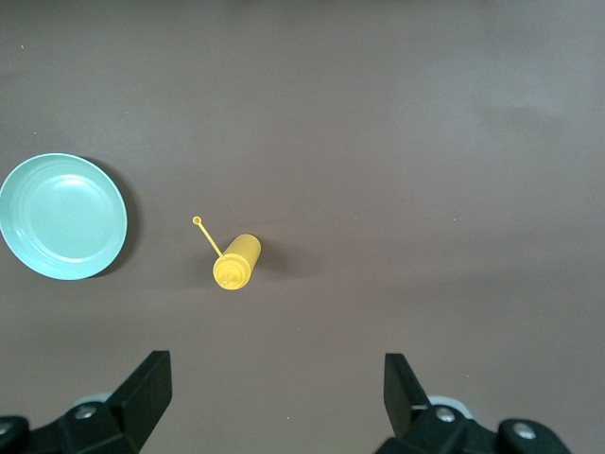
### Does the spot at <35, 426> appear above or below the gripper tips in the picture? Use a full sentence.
The spot at <35, 426> appears below the gripper tips in the picture.

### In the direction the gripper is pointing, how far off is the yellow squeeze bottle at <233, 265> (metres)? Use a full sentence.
Counting only the direction the gripper points, the yellow squeeze bottle at <233, 265> is ahead of the jaw tips by 0.289 m.

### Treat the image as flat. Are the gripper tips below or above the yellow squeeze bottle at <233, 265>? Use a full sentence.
The gripper tips appear below the yellow squeeze bottle at <233, 265> in the image.

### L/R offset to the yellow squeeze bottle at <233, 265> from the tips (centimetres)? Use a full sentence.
Seen from the wrist camera, the yellow squeeze bottle at <233, 265> is offset from the fingertips by 7.4 cm to the left.

